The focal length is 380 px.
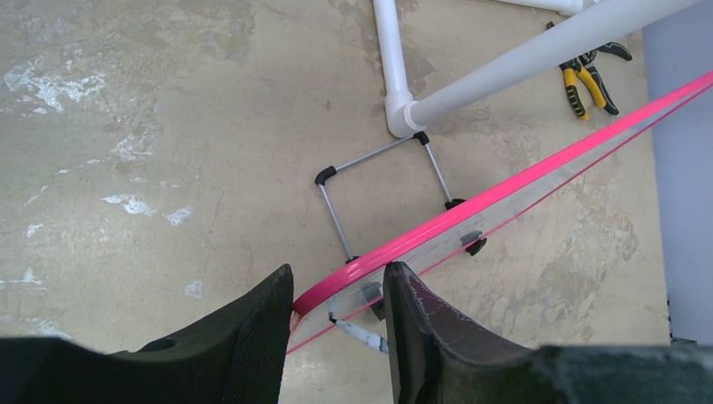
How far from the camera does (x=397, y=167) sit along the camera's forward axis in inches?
17.88

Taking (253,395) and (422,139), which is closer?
(253,395)

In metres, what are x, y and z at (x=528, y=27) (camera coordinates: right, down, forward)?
(0.262, -0.266, 0.570)

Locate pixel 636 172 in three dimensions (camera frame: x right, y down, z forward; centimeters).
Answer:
(49.3, -5.2, 65.2)

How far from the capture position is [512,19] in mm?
557

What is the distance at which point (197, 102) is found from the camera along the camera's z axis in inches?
14.58

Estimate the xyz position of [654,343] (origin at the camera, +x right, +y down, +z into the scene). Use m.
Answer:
(0.512, 0.243, 0.633)

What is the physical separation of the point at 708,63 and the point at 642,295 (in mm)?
427

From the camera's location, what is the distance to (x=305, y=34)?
42.2 cm

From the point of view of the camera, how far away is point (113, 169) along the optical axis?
33.8 centimetres

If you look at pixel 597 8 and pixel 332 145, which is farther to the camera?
pixel 332 145

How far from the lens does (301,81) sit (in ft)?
1.364

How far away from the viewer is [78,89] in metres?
0.332

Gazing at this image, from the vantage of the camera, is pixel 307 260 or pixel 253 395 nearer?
pixel 253 395

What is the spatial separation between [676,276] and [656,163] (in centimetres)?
21.8

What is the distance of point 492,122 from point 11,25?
516 mm

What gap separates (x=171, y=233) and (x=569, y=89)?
591 mm

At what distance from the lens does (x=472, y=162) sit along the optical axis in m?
0.502

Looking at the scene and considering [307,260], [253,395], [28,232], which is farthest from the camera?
[307,260]

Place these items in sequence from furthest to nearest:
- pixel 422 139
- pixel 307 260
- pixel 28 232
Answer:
pixel 422 139 → pixel 307 260 → pixel 28 232

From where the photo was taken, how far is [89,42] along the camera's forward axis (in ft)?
1.110

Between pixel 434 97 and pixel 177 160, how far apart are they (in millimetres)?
253

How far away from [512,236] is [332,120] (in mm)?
294
